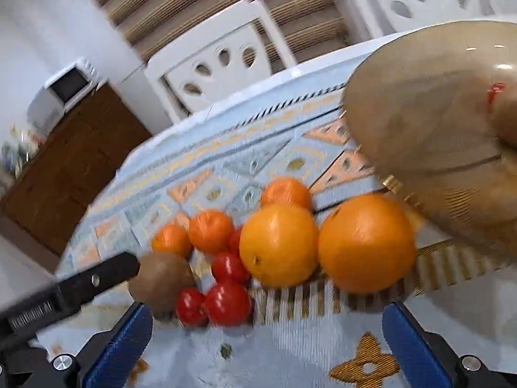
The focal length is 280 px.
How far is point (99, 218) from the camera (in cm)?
46.5
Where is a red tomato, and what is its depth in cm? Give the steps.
Pixel: (227, 304)
Edge pixels: (217, 283), (238, 325)
Apparent span = sqrt((238 - 217)^2 + (325 - 283)^2) = 47 px
Actual span: about 3.2 cm
Distance from the camera = focal length * actual span / apparent span = 280 * 3.2 / 47 = 19.1 cm
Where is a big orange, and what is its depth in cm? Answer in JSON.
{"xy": [367, 248], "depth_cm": 13.2}
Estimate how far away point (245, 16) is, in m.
0.543
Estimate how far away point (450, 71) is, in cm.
19.5
